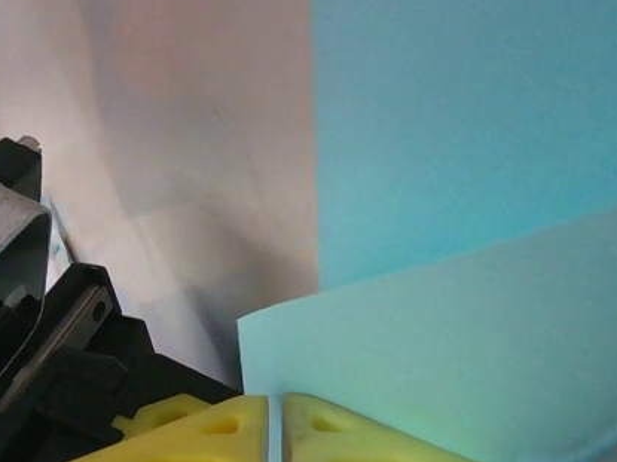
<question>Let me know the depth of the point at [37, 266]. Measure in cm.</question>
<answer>Its depth is about 11.0 cm.</answer>
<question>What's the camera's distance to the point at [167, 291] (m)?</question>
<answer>It's roughly 0.226 m from the lens.</answer>
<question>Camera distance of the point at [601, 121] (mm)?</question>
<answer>Around 65 mm.</answer>
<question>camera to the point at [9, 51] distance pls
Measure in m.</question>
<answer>I'd estimate 0.426 m.</answer>
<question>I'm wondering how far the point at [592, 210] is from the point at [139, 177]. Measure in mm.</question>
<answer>Close to 178 mm.</answer>
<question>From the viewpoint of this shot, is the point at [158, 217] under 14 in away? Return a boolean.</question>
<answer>True</answer>
